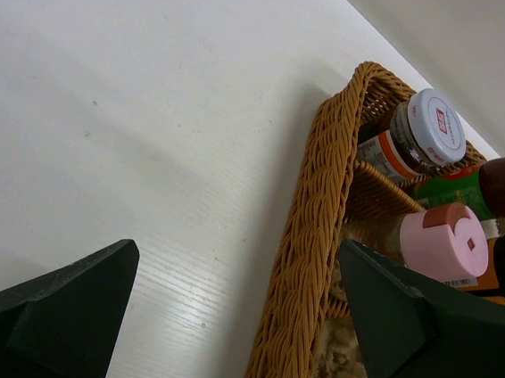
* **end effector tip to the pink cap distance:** 12.9 cm
